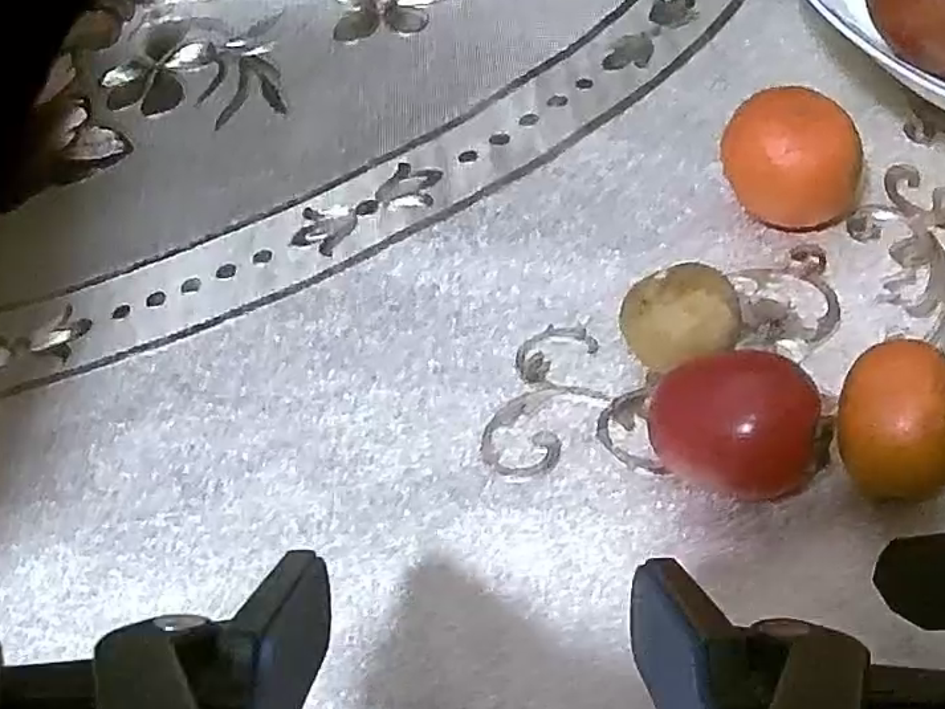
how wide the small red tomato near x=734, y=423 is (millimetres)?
33
